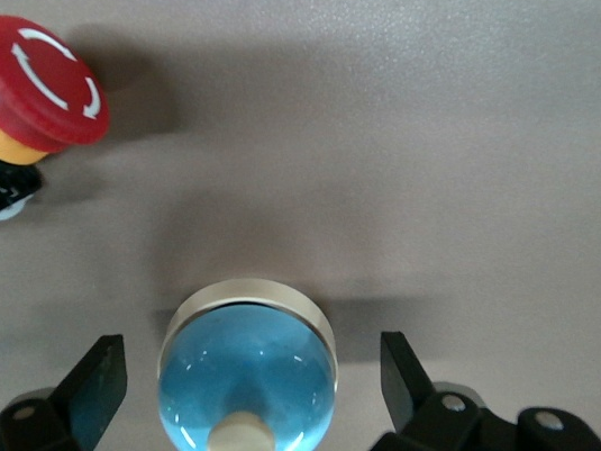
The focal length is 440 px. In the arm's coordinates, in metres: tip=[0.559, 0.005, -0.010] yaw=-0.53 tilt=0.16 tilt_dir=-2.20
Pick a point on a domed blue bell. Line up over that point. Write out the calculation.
Domed blue bell: at (247, 367)
Where the gripper would land: (252, 341)
Gap right in the image ≈ 0.001 m
Gap up in the image ≈ 0.014 m, after correcting for the viewing angle (in raw pixels, the point is below the landing spot)
Image right, in the arm's axes = (cos(yaw), sin(yaw)) = (cos(-0.53), sin(-0.53)) = (0.863, -0.506)
Image up, in the arm's axes = (-sin(yaw), cos(yaw)) = (0.506, 0.863)
Move = gap right × image right + gap up × image up = 0.001 × (0.863, -0.506) + 0.014 × (0.506, 0.863) = (0.008, 0.012) m
New position = tip + move = (0.559, 0.005) + (0.008, 0.012) = (0.567, 0.017) m
Distance to move = √(0.008² + 0.012²) = 0.014 m
Already lined up (within 0.02 m)? 0.014 < 0.02, so yes
